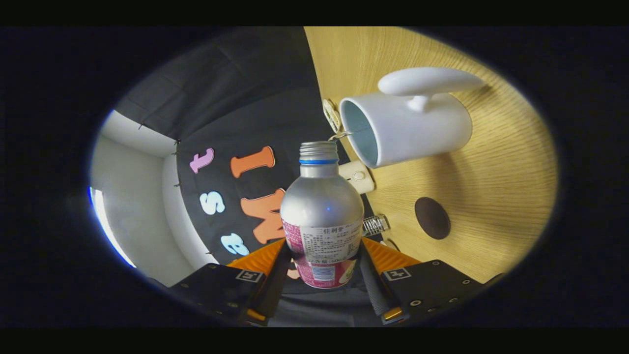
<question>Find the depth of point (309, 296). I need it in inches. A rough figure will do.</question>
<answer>I'd say 31 inches.</answer>
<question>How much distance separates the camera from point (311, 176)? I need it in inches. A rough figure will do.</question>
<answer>It's roughly 4 inches from the lens.</answer>
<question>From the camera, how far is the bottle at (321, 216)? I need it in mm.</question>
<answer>The bottle at (321, 216) sits about 93 millimetres away.</answer>
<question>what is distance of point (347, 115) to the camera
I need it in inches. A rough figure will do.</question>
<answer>Depth: 4 inches.</answer>
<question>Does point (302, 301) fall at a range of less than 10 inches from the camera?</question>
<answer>No</answer>
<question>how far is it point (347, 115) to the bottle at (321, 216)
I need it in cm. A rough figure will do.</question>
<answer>Close to 9 centimetres.</answer>
